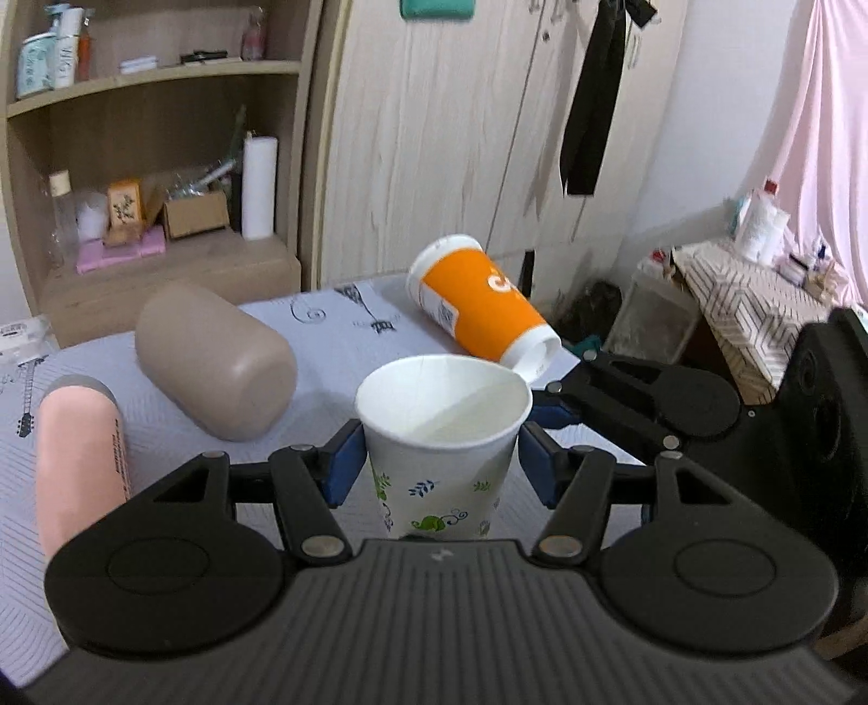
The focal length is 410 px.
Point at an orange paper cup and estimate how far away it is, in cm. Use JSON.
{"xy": [453, 280], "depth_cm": 35.3}
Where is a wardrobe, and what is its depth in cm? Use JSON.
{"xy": [438, 126], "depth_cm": 62.5}
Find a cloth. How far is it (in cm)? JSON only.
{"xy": [754, 314], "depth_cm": 52.9}
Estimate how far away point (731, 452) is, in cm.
13.6
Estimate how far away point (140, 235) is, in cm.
55.7
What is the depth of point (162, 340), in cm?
21.3
